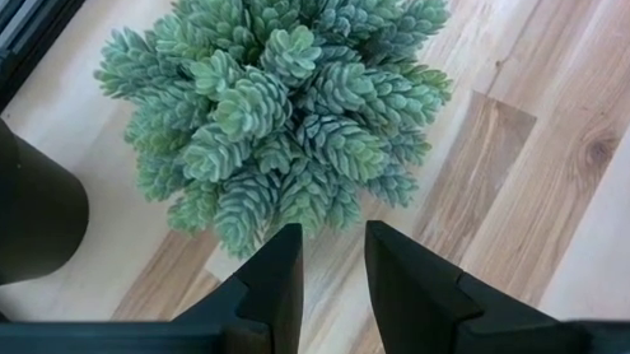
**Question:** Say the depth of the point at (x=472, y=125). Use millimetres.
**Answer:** 259

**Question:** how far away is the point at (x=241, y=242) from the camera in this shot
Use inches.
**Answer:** 6.0

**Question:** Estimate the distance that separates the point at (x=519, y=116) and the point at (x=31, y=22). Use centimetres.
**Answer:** 37.5

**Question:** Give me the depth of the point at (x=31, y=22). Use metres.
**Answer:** 0.322

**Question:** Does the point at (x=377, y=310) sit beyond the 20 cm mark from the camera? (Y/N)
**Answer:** N

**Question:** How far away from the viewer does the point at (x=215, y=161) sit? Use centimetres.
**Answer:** 13.7

